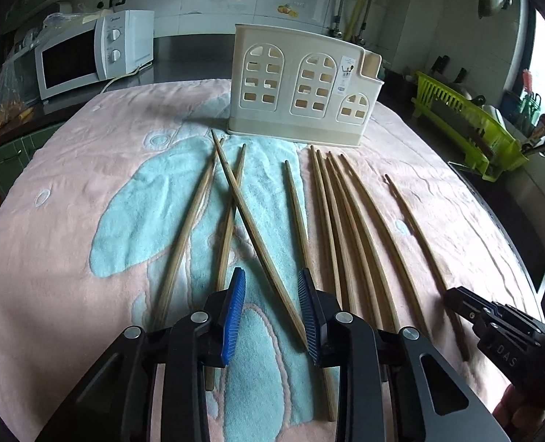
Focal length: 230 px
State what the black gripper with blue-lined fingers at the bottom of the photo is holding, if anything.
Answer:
It doesn't appear to be holding anything; its fingers are open above the sticks on the table.
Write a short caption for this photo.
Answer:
Wooden sticks laid out on a kitchen table
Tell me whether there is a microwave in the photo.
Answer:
Yes, there is.
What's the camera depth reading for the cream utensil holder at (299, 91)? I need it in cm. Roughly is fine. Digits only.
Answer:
23
